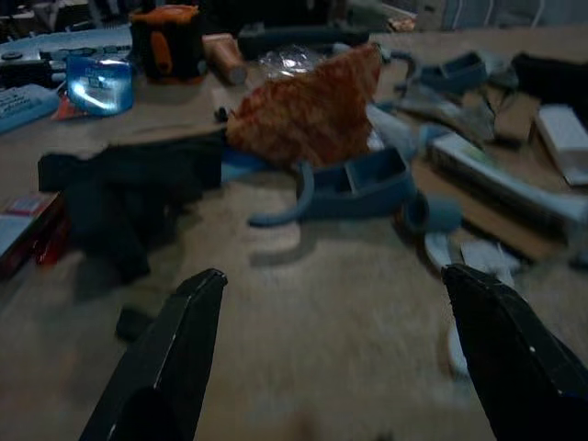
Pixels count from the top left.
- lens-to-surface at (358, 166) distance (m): 0.32
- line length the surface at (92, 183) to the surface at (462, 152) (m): 0.28
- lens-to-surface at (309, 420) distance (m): 0.19
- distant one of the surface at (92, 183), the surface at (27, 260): surface at (27, 260)
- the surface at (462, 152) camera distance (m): 0.32
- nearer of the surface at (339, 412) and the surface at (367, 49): surface at (339, 412)
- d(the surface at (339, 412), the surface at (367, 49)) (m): 0.29
